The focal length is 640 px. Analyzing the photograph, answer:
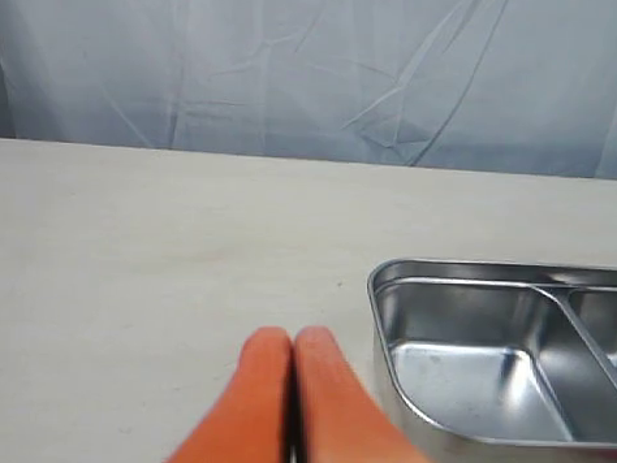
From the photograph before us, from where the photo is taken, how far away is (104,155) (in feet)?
2.174

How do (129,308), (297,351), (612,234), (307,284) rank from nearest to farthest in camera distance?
1. (297,351)
2. (129,308)
3. (307,284)
4. (612,234)

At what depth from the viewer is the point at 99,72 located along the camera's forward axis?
0.698 meters

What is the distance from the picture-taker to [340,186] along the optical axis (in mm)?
646

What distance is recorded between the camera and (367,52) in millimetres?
682

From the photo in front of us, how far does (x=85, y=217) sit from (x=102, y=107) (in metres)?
0.220

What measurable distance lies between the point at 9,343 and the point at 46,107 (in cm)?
39.8

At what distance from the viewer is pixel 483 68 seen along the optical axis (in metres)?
0.689

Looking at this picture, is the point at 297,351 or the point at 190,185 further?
the point at 190,185

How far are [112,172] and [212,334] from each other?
0.885 ft

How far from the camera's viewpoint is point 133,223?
0.545 metres

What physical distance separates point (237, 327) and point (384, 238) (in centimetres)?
17.7

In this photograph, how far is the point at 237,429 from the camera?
8.2cm

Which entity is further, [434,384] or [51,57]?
[51,57]

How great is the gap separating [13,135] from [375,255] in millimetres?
468

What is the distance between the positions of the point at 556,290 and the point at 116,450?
285 millimetres

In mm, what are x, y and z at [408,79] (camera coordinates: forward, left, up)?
(697, -108, 165)

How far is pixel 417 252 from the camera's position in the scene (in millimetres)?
545

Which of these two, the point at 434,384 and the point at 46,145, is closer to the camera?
the point at 434,384

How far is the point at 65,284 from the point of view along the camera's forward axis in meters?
0.462

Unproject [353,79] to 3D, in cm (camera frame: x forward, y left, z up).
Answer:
(69.7, -4.9, 16.6)

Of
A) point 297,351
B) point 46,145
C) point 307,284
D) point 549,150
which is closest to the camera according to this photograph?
point 297,351

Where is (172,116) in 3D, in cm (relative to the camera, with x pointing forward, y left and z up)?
(72.3, 15.5, 13.2)
